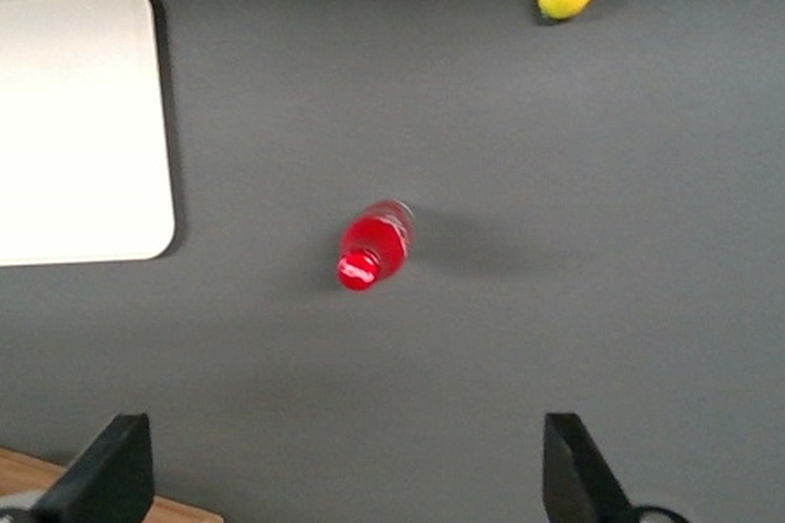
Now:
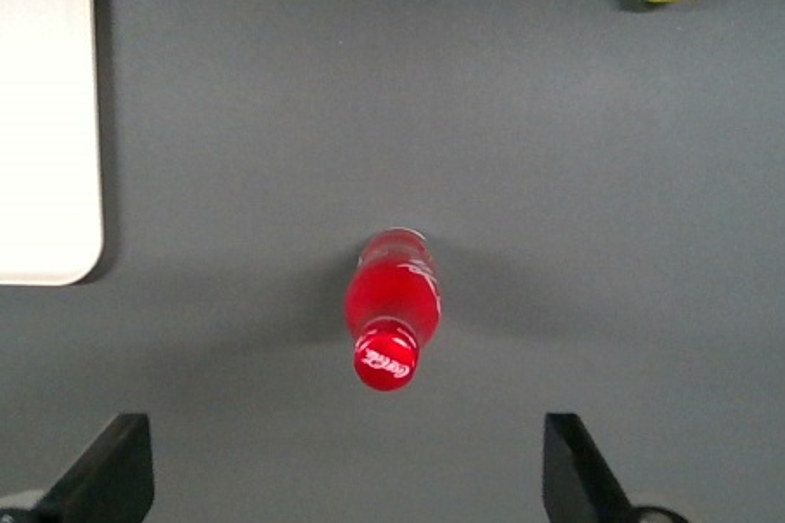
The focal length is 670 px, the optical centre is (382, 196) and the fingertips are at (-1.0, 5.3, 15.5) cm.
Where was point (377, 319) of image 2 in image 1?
[353, 248]
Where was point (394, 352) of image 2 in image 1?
[363, 266]
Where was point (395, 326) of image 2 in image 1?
[365, 251]
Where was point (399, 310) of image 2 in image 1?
[370, 243]
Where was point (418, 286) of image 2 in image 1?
[386, 230]
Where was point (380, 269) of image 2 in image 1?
[362, 220]
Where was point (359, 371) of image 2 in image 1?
[341, 279]
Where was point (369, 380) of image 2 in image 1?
[348, 283]
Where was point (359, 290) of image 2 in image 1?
[347, 234]
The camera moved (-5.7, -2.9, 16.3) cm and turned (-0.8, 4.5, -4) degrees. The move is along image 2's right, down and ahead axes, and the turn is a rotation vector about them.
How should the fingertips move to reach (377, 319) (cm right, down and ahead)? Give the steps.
In image 1: (353, 248)
Lens distortion: small
Corrected for the turn = (353, 248) rotated by (0.8, -4.5, 4) degrees = (297, 235)
Disparity in y = 235 - 319 = -84 px
Pixels from centre = 235 - 196 = 39 px
Depth = (focal length * move down - pixels from centre * move ahead) / disparity = (670 * (-2.9) - 39 * 16.3) / (-84) = (-1943 - 635.7) / (-84) = -2578.7 / (-84) = 30.7 cm
Right of the camera = (x - centre x) * depth / focal length = (377 - 382) * 30.7 / 670 = -0.2 cm
Down from the camera = (y - centre y) * depth / focal length = (319 - 196) * 30.7 / 670 = 5.6 cm
From the fingertips = (right, down, depth) - fingertips = (-0.2, 5.6, 30.7) - (-1.0, 5.3, 15.5) = (0.8, 0.3, 15.2) cm
Would the fingertips close on that exact spot? no
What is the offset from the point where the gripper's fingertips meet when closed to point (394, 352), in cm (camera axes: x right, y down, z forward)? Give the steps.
In image 1: (363, 266)
Lens distortion: small
Corrected for the turn = (363, 266) rotated by (0.8, -4.5, 4) degrees = (306, 254)
Disparity in y = 254 - 352 = -98 px
Pixels from centre = 254 - 196 = 58 px
Depth = (focal length * move down - pixels from centre * move ahead) / disparity = (670 * (-2.9) - 58 * 16.3) / (-98) = (-1943 - 945.4) / (-98) = -2888.4 / (-98) = 29.5 cm
Right of the camera = (x - centre x) * depth / focal length = (394 - 382) * 29.5 / 670 = 0.5 cm
Down from the camera = (y - centre y) * depth / focal length = (352 - 196) * 29.5 / 670 = 6.9 cm
From the fingertips = (right, down, depth) - fingertips = (0.5, 6.9, 29.5) - (-1.0, 5.3, 15.5) = (1.5, 1.6, 14.0) cm
Would the fingertips close on that exact spot? no
